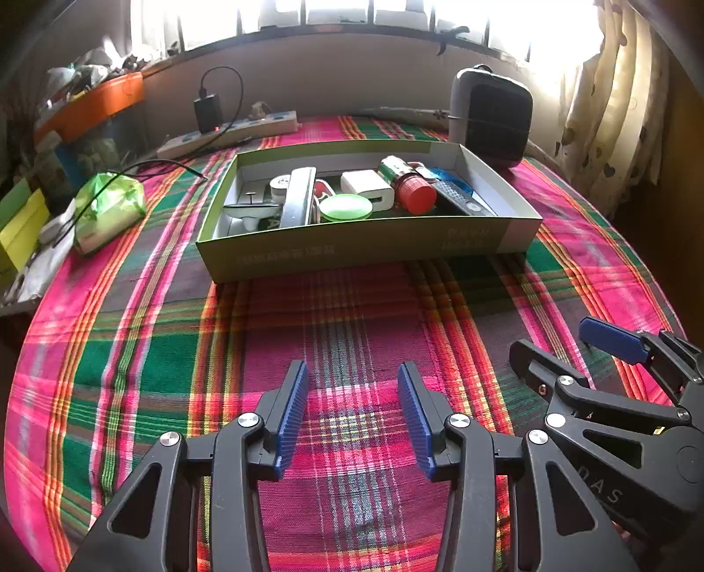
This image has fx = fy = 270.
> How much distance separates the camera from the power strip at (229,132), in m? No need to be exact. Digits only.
0.35
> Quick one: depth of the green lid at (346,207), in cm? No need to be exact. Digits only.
16
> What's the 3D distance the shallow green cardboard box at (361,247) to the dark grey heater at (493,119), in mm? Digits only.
271
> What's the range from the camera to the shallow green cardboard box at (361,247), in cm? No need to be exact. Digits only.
16
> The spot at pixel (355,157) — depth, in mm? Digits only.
249
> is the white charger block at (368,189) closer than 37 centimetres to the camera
Yes
